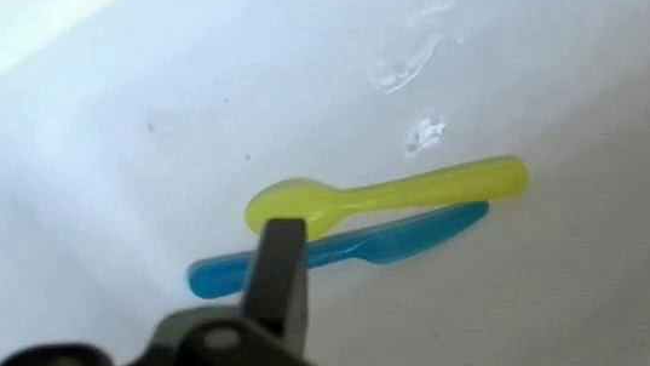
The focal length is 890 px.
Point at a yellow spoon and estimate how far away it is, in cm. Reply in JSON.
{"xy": [493, 178], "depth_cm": 50.1}
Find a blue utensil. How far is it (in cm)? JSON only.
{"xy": [401, 239], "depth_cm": 50.6}
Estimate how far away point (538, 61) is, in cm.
47.6
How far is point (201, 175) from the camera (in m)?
0.470
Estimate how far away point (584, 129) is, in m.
0.499
